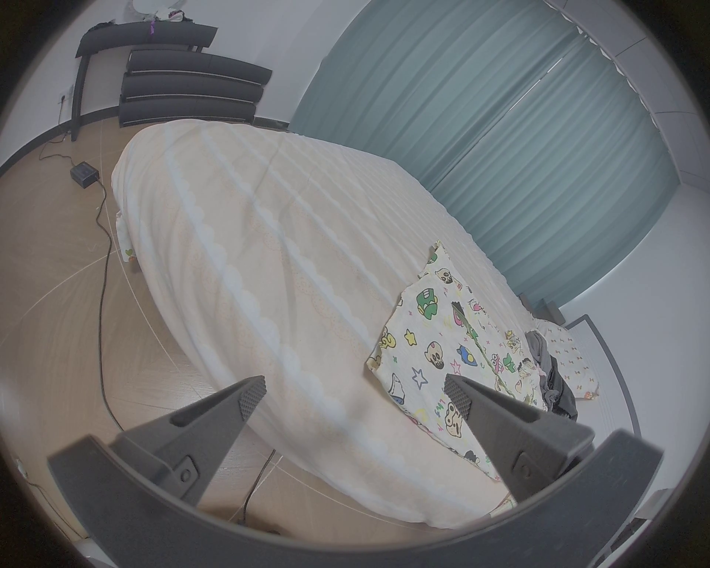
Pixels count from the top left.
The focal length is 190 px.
By my estimate, point (404,441) is 15.1 cm from the camera.
The real-world distance between point (329,320) and point (400,437) is approximately 13.5 cm.
By my estimate, point (400,437) is 15.1 cm from the camera.
Looking through the camera, point (344,400) is about 14.9 cm away.
The 3D distance between point (405,110) and point (236,411) comes to 192.1 cm.
From the camera's viewpoint, the closer of point (284,156) and point (405,110) is point (284,156).
By my estimate, point (329,320) is 18.3 cm from the camera.
Point (344,400) and point (284,156) sit about 43.3 cm from each other.
